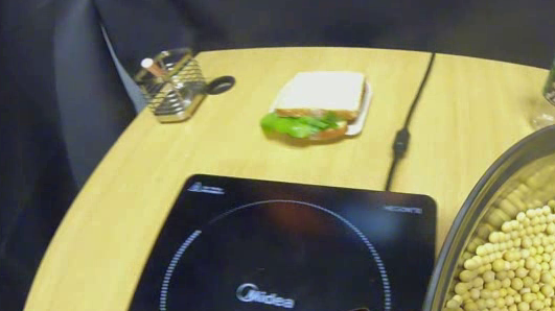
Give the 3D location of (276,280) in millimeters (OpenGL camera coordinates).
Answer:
(-5, -112, -252)

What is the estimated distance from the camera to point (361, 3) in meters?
0.55

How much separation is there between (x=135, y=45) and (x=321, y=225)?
2.776 feet

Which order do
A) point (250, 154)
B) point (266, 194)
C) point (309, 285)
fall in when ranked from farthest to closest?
point (250, 154)
point (266, 194)
point (309, 285)

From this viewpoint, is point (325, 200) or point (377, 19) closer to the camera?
point (325, 200)

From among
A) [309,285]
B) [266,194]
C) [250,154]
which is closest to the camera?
[309,285]

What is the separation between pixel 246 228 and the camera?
30.1cm

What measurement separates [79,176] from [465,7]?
991 millimetres

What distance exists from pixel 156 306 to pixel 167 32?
2.479 feet

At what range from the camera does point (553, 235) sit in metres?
0.15

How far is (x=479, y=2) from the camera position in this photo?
1.432 feet

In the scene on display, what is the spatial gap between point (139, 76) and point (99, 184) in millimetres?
205

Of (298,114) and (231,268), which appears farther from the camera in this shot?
(298,114)

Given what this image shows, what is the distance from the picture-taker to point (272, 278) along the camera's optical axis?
0.835 ft

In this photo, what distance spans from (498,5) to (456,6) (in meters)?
0.07

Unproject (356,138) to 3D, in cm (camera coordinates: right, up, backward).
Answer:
(9.9, 2.6, -41.4)

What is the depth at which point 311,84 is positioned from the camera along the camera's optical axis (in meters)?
0.46

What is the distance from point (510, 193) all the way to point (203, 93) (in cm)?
53.1

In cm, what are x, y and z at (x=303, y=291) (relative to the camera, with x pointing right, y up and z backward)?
(1.6, -11.8, -23.8)

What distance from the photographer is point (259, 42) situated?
28.27 inches

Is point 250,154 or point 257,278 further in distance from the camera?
point 250,154

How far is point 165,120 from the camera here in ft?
1.83

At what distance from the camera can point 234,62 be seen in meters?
0.68
